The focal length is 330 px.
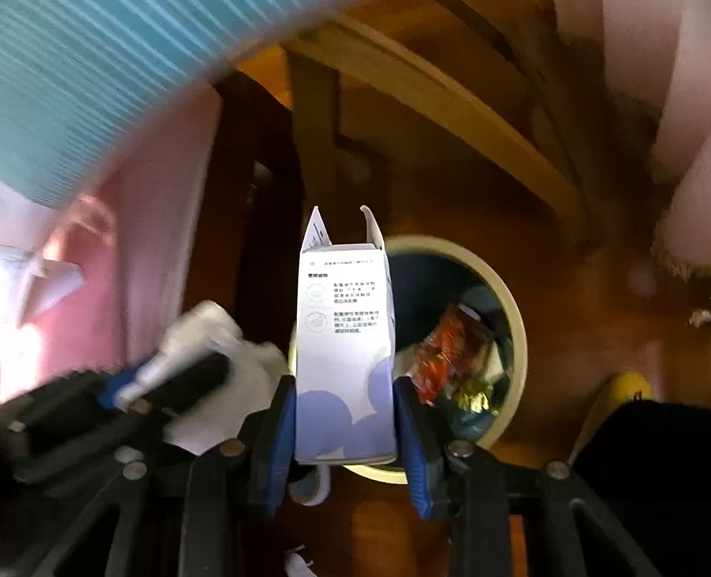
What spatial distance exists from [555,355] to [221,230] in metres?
0.59

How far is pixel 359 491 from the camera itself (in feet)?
1.70

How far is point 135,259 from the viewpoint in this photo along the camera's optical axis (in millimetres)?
373

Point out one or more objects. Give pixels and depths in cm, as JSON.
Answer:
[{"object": "white-and-lilac carton", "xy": [344, 354], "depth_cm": 11.1}, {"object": "brown wooden floor", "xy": [597, 305], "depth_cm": 42.5}, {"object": "bin", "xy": [516, 327], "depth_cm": 25.9}]

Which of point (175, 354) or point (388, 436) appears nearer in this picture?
point (388, 436)

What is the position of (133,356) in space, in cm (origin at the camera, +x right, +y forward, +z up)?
(-29.5, 36.3, -8.9)

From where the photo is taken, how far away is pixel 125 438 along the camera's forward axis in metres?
0.08

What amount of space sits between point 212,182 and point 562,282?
2.020 ft

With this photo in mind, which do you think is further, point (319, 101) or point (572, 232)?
point (572, 232)

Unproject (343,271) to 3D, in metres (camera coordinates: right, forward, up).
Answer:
(-0.004, 0.128, 0.007)

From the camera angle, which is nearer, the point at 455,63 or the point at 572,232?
the point at 572,232

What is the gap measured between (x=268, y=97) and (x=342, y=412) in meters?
0.79

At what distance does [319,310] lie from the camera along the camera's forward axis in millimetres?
121

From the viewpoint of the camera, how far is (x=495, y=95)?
23.50 inches

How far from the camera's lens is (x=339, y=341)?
0.11m

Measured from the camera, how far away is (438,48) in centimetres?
70.3

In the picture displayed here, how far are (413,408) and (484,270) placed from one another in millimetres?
221

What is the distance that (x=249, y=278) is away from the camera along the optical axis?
0.74 m
